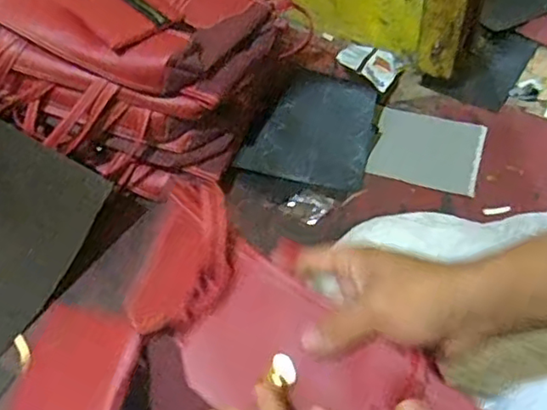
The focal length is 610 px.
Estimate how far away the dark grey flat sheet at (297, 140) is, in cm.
89.4
